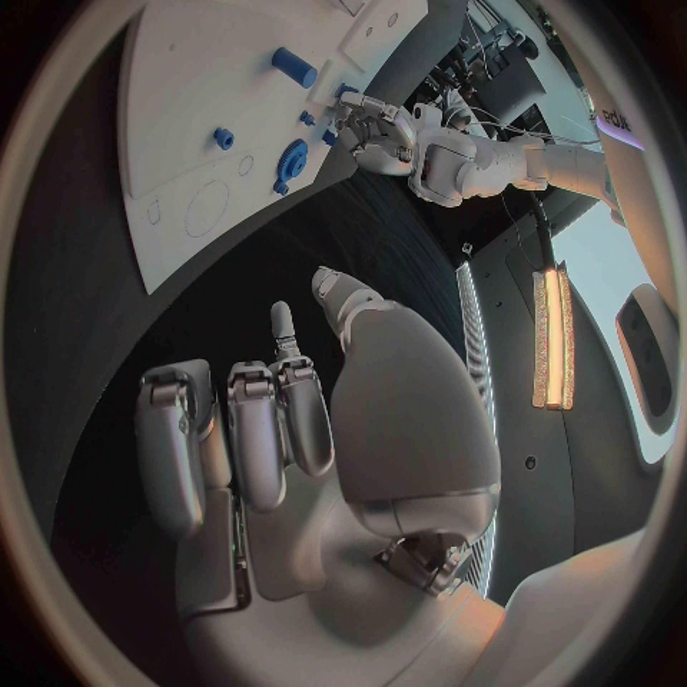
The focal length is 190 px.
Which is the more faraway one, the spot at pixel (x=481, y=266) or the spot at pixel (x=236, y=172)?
The spot at pixel (x=481, y=266).
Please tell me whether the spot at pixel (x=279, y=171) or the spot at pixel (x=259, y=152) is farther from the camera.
The spot at pixel (x=279, y=171).
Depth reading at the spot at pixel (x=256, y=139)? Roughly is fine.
Approx. 16 centimeters.
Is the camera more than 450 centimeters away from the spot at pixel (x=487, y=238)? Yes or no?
No.
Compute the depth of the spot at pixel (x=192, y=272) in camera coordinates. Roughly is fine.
Approx. 24 centimeters.
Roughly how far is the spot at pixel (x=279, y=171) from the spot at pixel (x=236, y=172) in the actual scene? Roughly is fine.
Approx. 9 centimeters.
